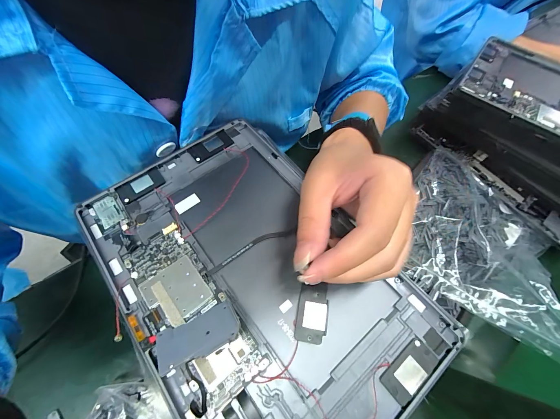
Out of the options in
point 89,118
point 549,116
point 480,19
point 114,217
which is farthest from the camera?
point 480,19

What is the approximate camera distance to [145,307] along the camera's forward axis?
0.167 m

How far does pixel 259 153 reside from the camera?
0.231m

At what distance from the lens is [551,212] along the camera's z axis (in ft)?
1.051

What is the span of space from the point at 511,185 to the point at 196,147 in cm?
41.5

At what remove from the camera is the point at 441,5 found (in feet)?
1.306

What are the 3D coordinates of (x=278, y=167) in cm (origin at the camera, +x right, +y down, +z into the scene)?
(-0.1, -3.8, 22.2)

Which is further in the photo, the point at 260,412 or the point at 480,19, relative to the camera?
the point at 480,19

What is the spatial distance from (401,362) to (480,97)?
29.9 centimetres

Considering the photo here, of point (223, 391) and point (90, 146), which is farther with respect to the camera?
point (90, 146)

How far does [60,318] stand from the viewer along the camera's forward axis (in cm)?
29.3

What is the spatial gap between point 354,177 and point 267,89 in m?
0.140

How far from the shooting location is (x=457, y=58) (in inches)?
15.96

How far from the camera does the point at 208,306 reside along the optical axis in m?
0.169

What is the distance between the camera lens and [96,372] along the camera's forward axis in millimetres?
271

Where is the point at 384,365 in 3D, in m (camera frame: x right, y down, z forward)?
(0.065, 0.098, 0.153)

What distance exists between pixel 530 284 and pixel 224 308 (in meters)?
0.338

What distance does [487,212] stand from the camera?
0.329m

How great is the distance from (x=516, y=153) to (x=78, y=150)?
44.8 centimetres

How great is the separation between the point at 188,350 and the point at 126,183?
0.485 ft

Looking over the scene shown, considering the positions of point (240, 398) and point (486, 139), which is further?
point (486, 139)

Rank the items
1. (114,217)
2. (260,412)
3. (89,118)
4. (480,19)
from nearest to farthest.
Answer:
(260,412), (89,118), (114,217), (480,19)

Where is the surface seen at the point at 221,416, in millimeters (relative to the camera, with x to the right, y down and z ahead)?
(-34, 120, 142)
